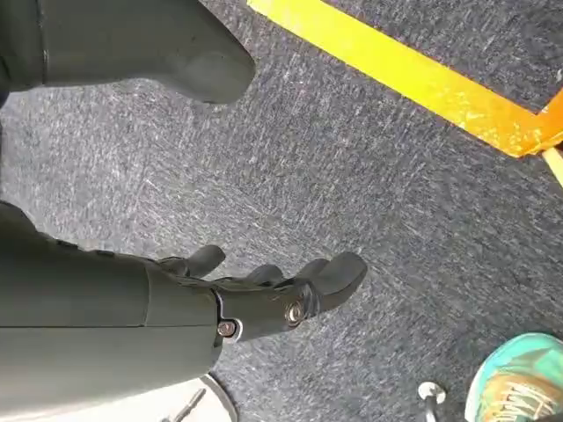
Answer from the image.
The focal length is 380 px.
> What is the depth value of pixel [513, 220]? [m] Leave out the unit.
0.652
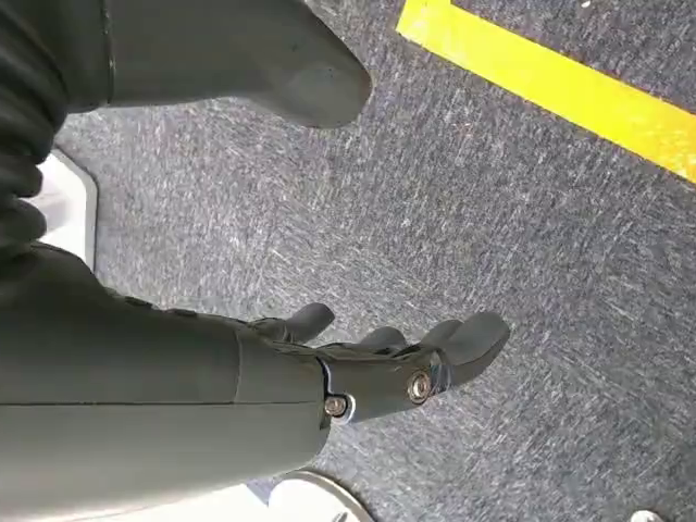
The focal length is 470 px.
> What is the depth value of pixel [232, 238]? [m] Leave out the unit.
1.080
